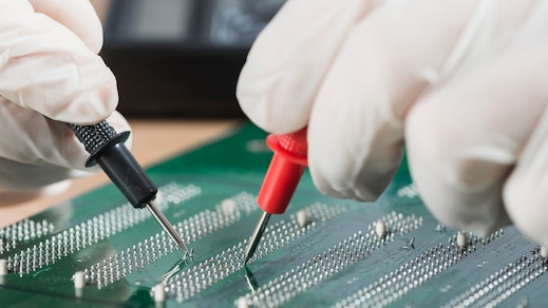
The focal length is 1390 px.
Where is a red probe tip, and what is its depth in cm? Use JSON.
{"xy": [283, 171], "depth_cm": 31.3}
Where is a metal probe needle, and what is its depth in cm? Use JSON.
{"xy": [168, 228], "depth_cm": 32.7}
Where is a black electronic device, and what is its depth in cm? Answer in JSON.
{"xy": [186, 39], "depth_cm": 46.4}
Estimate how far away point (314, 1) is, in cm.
29.3
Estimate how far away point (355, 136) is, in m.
0.29
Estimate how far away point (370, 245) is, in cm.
32.4
